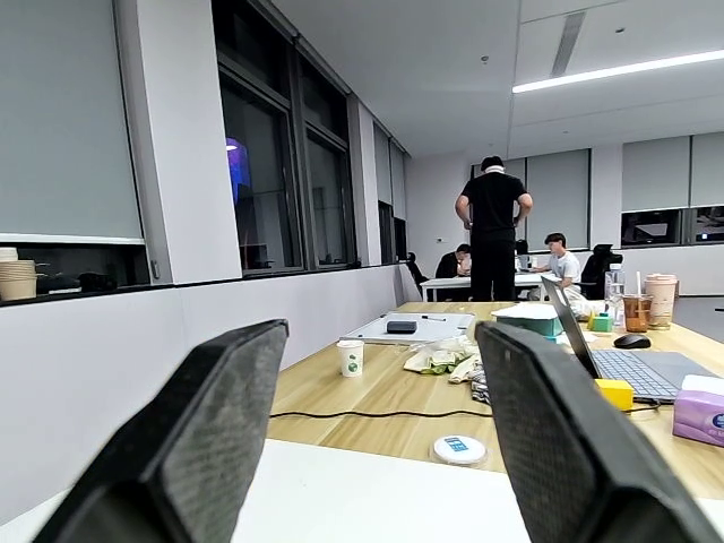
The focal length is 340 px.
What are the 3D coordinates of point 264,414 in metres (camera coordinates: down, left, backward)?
(0.028, 0.027, -0.084)

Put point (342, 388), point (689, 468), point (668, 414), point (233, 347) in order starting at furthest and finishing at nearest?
point (342, 388) → point (668, 414) → point (689, 468) → point (233, 347)

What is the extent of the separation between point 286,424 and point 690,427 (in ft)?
2.10

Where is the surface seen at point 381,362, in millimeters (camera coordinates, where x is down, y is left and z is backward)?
(173, -23, -932)

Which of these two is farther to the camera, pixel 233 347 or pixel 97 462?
pixel 233 347

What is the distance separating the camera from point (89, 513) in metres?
0.04

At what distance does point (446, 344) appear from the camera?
954 millimetres

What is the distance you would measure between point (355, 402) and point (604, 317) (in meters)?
0.91

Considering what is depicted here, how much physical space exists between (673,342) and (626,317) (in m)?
0.21

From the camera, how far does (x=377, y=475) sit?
1.454 feet

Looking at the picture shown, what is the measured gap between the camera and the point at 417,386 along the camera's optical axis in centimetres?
75.6

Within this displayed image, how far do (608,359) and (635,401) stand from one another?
0.23m

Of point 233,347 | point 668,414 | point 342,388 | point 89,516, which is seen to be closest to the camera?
point 89,516

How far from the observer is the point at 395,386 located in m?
0.76

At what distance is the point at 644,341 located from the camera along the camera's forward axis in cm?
92.3

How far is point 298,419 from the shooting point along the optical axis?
25.02 inches

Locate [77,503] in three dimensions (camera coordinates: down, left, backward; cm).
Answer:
(2.7, 3.9, -4.5)

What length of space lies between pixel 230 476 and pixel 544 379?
2.52 inches

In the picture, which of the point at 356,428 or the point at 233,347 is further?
the point at 356,428

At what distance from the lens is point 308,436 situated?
576 millimetres

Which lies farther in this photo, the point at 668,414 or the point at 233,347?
the point at 668,414

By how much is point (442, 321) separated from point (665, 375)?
2.371 ft

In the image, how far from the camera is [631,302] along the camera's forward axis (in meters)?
1.13
